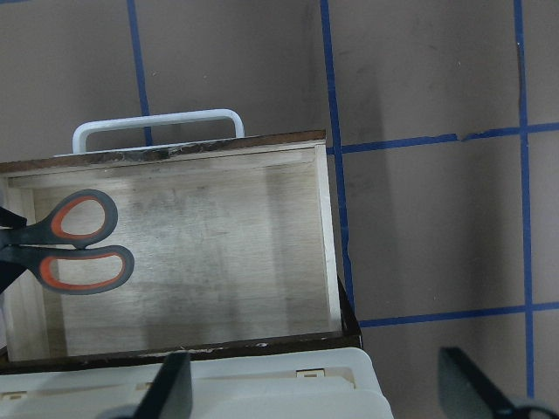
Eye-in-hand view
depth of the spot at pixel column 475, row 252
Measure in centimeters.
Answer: 53.8 centimeters
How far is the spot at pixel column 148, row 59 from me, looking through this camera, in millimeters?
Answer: 521 millimeters
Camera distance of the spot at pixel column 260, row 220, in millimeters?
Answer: 423 millimeters
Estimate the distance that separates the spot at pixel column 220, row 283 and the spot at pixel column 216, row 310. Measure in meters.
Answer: 0.030 meters
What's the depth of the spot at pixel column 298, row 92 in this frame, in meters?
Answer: 0.520 meters
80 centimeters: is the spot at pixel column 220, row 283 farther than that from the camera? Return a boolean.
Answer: false
